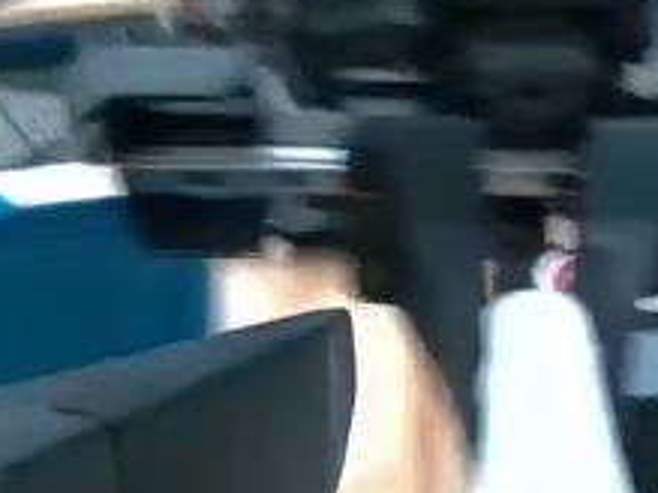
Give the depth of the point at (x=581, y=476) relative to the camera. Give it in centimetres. 15.9 cm
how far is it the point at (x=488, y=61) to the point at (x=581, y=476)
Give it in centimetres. 9.4 cm
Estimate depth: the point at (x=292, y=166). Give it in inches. 8.6 in
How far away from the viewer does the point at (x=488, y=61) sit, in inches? 8.2 in
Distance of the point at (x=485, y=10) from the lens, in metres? 0.212 m
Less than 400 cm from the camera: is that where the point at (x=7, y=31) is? yep
